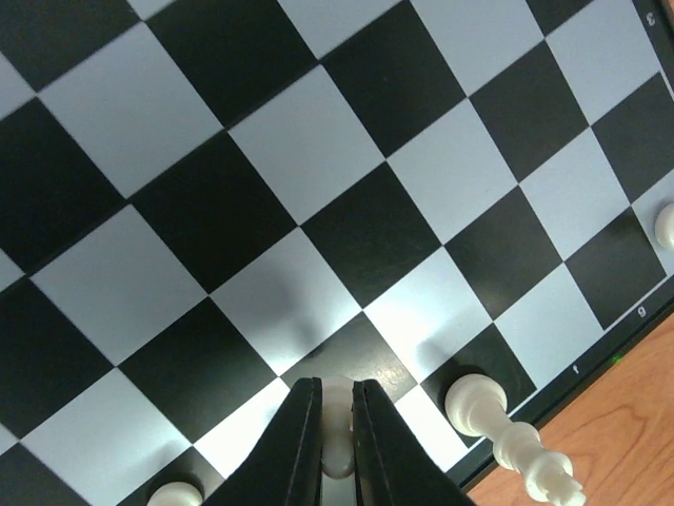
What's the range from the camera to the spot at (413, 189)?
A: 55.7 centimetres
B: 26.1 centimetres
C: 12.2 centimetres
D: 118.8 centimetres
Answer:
C
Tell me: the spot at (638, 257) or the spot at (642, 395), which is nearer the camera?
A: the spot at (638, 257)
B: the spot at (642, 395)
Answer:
A
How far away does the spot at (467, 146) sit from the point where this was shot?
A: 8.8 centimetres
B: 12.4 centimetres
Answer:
B
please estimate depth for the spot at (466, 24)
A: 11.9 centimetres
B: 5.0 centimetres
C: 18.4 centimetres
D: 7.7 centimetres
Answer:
A
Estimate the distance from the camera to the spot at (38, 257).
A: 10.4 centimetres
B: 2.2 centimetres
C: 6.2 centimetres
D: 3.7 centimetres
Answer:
A
